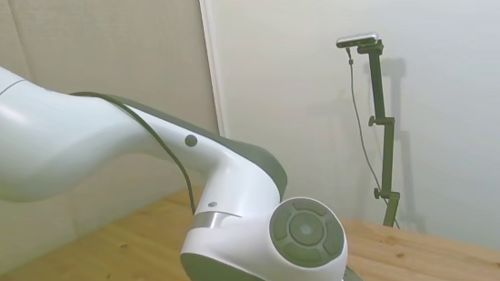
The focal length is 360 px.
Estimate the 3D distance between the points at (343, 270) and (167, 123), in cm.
24.2
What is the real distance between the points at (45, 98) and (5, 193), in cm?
8.9
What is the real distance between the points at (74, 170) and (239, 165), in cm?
17.7
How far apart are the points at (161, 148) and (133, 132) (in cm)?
4.7
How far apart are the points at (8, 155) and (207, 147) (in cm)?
19.7
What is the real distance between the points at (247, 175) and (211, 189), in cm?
4.5
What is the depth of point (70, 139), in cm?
31.6
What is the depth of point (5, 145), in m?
0.29
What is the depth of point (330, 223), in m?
0.34
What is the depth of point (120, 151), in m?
0.38
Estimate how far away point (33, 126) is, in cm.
29.9
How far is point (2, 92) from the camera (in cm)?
30.0
